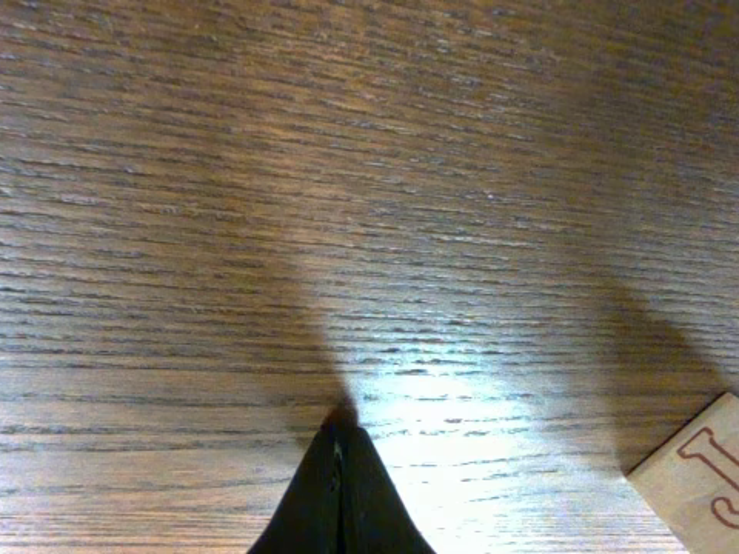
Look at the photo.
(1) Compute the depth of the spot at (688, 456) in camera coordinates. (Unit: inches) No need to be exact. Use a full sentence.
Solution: Along the camera's viewing axis, the spot at (688, 456) is 4 in out.
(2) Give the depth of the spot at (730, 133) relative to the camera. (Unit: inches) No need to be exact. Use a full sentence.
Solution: The camera is separated from the spot at (730, 133) by 3 in.
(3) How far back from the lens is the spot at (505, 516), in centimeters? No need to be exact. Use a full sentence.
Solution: The spot at (505, 516) appears at a camera distance of 12 cm.
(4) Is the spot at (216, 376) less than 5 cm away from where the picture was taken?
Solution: no
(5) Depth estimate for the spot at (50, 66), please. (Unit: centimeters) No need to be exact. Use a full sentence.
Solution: From where the picture was taken, the spot at (50, 66) is about 6 cm away.
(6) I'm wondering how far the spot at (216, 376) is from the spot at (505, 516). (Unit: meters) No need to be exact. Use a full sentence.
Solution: As the crow flies, the spot at (505, 516) to the spot at (216, 376) is 0.08 m.
